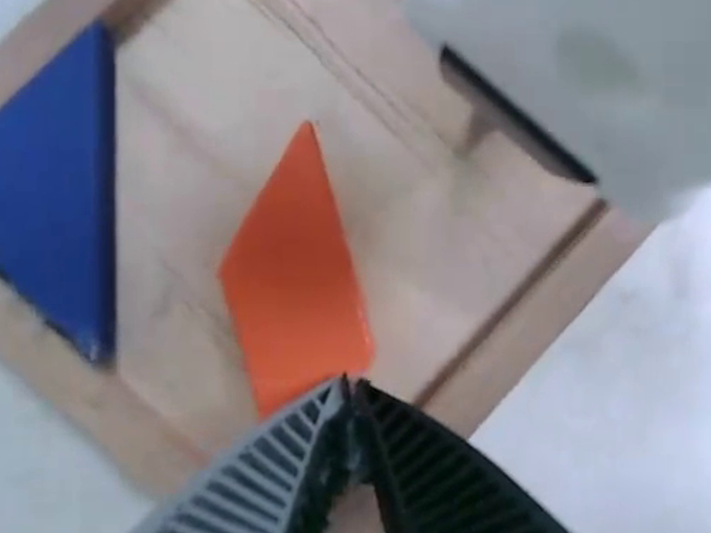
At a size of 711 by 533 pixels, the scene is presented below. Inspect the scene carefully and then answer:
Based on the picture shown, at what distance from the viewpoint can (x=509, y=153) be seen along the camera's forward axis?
0.440 ft

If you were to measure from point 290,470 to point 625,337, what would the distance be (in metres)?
0.077

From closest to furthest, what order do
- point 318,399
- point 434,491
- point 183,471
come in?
point 434,491 → point 318,399 → point 183,471

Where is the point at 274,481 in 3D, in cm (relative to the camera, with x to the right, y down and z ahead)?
(-1.2, 3.2, 9.5)

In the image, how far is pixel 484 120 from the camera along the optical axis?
13.4cm

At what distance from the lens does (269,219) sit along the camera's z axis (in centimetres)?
13.4

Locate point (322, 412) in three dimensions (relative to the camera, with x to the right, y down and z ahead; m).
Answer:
(-0.006, 0.025, 0.110)

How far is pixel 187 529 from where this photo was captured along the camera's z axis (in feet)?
0.284

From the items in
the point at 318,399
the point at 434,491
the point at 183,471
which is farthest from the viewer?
the point at 183,471

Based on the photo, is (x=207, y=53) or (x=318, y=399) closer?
(x=318, y=399)

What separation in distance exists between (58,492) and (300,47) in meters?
0.105

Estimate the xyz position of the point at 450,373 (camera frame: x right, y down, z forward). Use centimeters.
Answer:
(2.0, 2.3, 13.3)

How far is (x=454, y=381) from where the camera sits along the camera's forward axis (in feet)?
0.432

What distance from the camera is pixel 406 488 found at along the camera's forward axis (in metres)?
0.095

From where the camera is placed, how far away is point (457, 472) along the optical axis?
0.097 m

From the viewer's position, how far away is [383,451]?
0.338 feet

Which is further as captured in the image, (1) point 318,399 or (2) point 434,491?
(1) point 318,399

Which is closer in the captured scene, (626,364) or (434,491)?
(434,491)

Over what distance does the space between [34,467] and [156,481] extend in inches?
0.98

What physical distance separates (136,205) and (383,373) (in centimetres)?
6.2

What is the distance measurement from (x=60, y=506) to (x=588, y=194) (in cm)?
12.8

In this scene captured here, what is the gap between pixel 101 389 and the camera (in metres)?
0.135

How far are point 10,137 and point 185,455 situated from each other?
74mm
